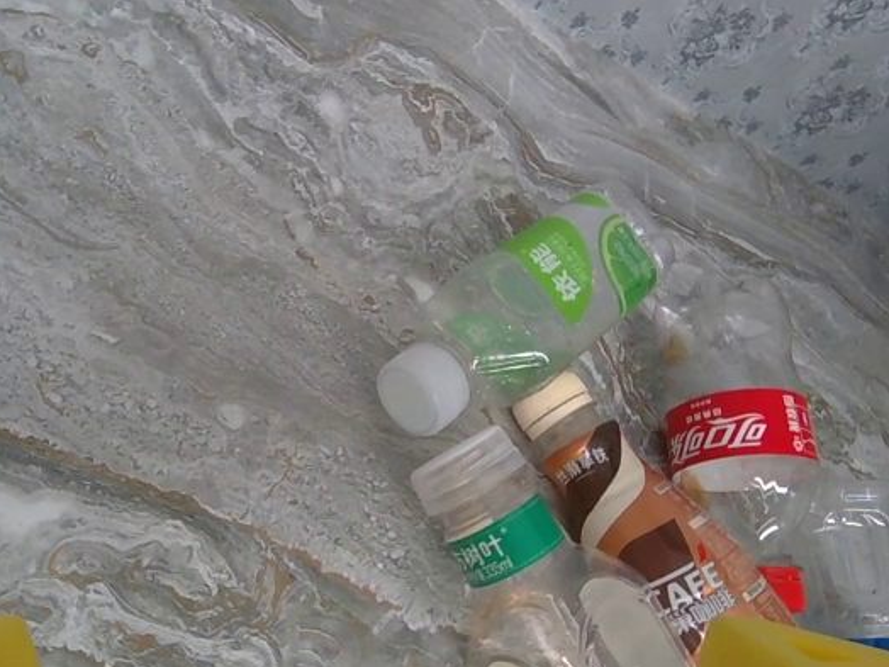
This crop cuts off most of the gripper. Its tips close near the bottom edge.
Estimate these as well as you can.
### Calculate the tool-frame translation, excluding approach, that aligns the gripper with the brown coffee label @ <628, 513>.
You'd move 10.4 cm to the right and 7.9 cm down.

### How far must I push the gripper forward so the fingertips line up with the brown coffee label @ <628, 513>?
15.0 cm or so.

